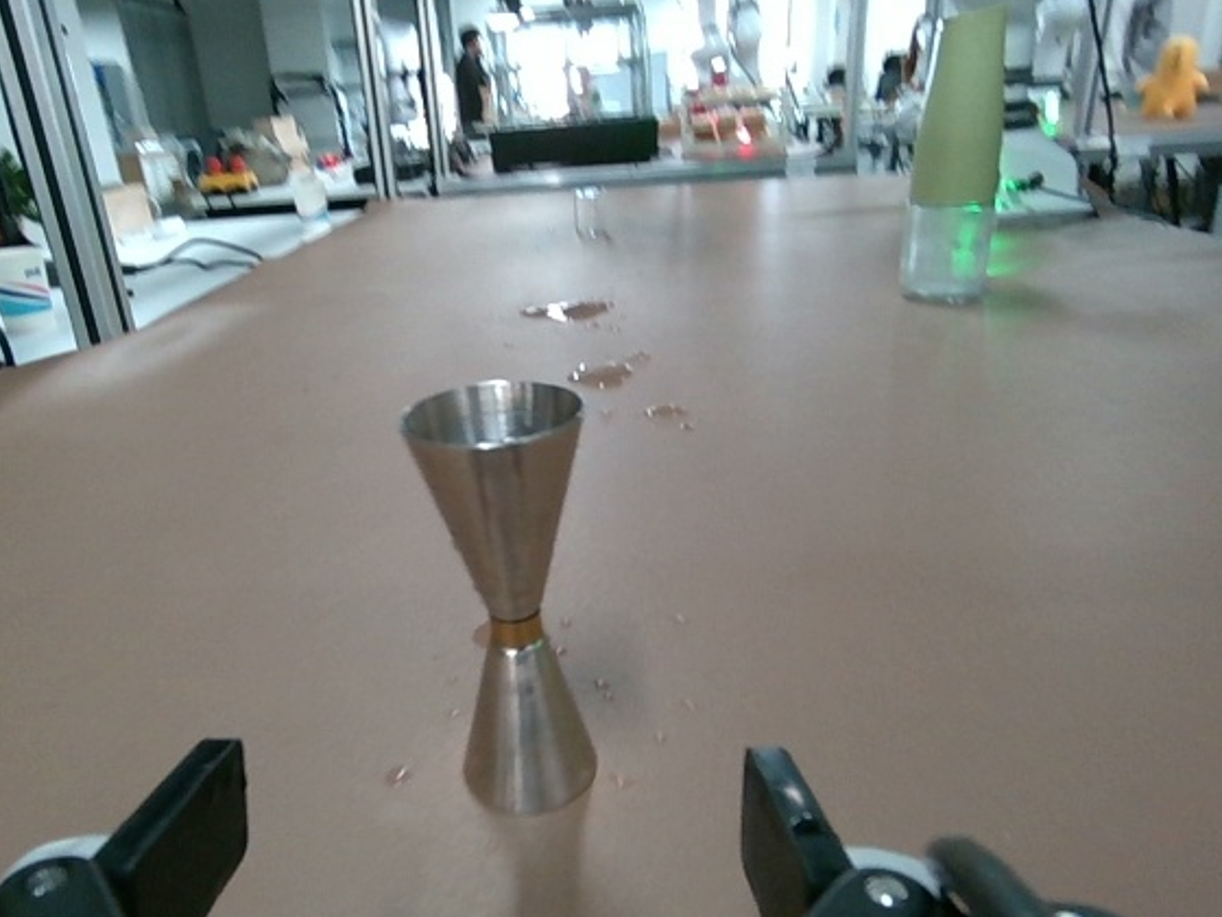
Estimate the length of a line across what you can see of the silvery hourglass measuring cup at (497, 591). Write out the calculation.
Physical size ~ 12.6 cm
Opposite edges: (490, 380), (506, 812)
Size in the image = sqrt((506 - 490)**2 + (812 - 380)**2) = 432 px
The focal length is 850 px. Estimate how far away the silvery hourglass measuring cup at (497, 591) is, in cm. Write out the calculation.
Distance from the camera = focal length * physical size / size in the image = 850 * 12.6 / 432 = 24.8 cm
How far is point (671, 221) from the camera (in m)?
1.34
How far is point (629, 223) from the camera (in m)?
1.34
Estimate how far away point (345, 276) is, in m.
1.07
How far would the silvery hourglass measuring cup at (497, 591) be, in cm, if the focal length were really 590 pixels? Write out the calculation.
Distance from the camera = focal length * physical size / size in the image = 590 * 12.6 / 432 = 17.2 cm
